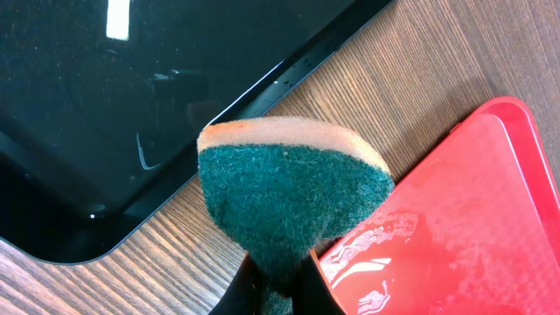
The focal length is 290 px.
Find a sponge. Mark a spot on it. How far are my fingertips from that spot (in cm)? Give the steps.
Where the fingertips would meet: pixel (277, 259), depth ~ 9.5 cm
Sponge: pixel (296, 179), depth ~ 7.0 cm
Forward = object depth - fingertip depth = 7.0 - 9.5 = -2.5 cm
Right of the fingertips ~ 0.5 cm
Down from the fingertips ~ -2.8 cm
Straight-line distance = sqrt(forward**2 + right**2 + down**2) = sqrt((-2.5)**2 + 0.5**2 + (-2.8)**2) = 3.8 cm
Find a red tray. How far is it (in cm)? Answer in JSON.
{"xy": [451, 253], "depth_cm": 27.3}
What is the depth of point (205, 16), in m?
0.162
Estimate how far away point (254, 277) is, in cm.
7.1
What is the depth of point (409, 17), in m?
0.206
